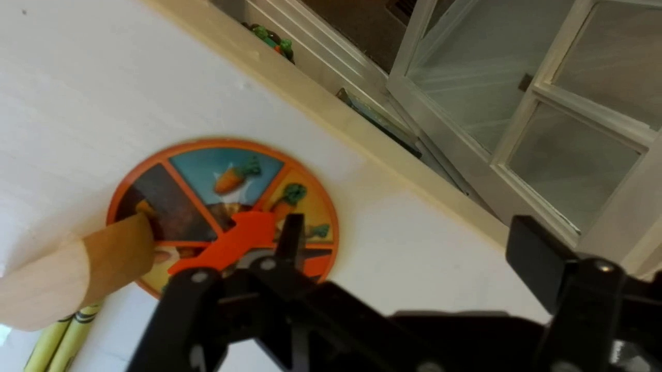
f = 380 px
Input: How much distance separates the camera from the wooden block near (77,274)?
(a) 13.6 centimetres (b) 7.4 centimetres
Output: a
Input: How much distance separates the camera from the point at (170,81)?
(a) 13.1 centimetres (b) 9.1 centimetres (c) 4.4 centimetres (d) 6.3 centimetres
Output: a
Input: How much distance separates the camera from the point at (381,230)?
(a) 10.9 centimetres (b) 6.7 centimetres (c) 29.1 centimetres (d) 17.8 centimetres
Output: d
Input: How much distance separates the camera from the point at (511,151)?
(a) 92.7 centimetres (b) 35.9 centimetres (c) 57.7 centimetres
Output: c
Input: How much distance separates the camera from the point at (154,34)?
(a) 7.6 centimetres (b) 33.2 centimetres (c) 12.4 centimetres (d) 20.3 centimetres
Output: c
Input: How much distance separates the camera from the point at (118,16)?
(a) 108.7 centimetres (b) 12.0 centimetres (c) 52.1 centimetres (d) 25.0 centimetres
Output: b
